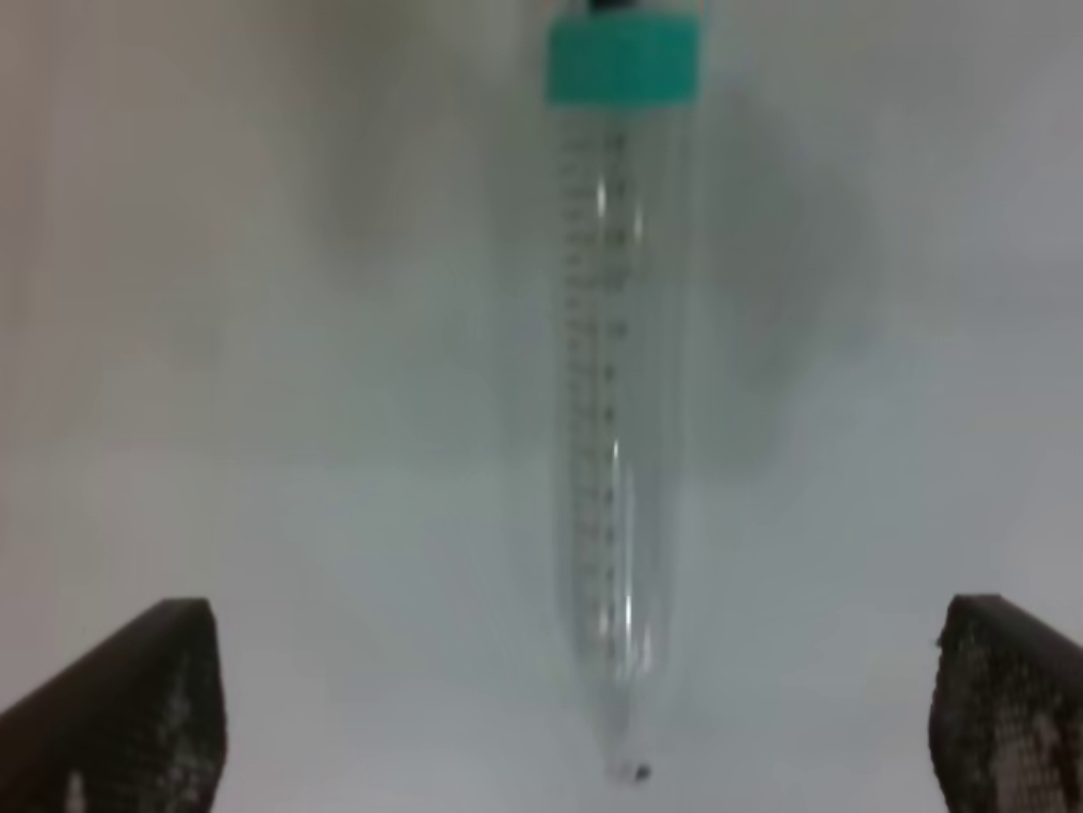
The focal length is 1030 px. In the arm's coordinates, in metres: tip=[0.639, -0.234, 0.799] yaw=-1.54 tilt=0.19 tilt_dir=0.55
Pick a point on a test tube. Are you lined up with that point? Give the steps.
Test tube: at (618, 424)
Spot straight below the gripper: (579, 511)
Error right in the image ≈ 0.005 m
Error up in the image ≈ 0.015 m
Image right, in the arm's axes = (cos(yaw), sin(yaw)) = (cos(-1.54), sin(-1.54)) = (0.031, -1.000)
Image up, in the arm's axes = (-sin(yaw), cos(yaw)) = (1.000, 0.031)
Move = error right × image right + error up × image up = 0.005 × (0.031, -1.000) + 0.015 × (1.000, 0.031) = (0.015, -0.005) m
New position = tip + move = (0.639, -0.234) + (0.015, -0.005) = (0.654, -0.239) m
Length of the move = √(0.015² + (-0.005)²) = 0.016 m
Lined up (within 0.02 m)? 0.016 < 0.02, so yes
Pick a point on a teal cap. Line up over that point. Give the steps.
Teal cap: at (623, 60)
Spot straight below the gripper: (579, 511)
Error right in the image ≈ 0.005 m
Error up in the image ≈ 0.072 m
Image right, in the arm's axes = (cos(yaw), sin(yaw)) = (cos(-1.54), sin(-1.54)) = (0.031, -1.000)
Image up, in the arm's axes = (-sin(yaw), cos(yaw)) = (1.000, 0.031)
Move = error right × image right + error up × image up = 0.005 × (0.031, -1.000) + 0.072 × (1.000, 0.031) = (0.072, -0.003) m
New position = tip + move = (0.639, -0.234) + (0.072, -0.003) = (0.711, -0.237) m
Length of the move = √(0.072² + (-0.003)²) = 0.072 m
Lined up to begin with (within 0.02 m)? 0.072 ≥ 0.02, so no
